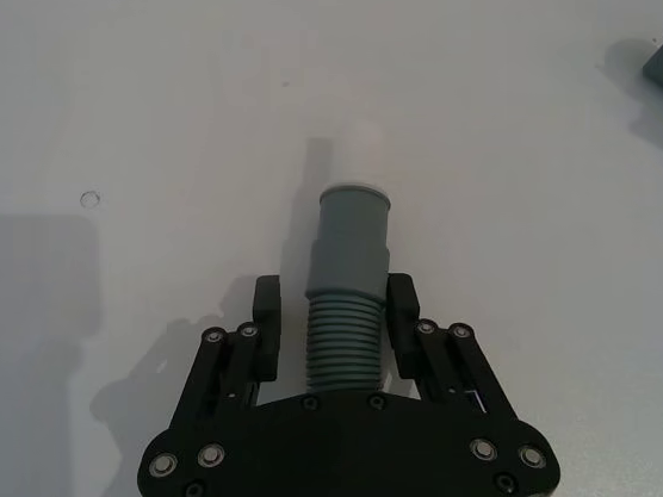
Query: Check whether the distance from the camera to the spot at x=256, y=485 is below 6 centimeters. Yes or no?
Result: no
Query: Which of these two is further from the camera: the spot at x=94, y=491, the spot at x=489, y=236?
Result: the spot at x=489, y=236
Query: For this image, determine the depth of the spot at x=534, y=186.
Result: about 19.8 centimeters
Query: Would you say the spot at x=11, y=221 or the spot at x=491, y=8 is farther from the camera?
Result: the spot at x=491, y=8
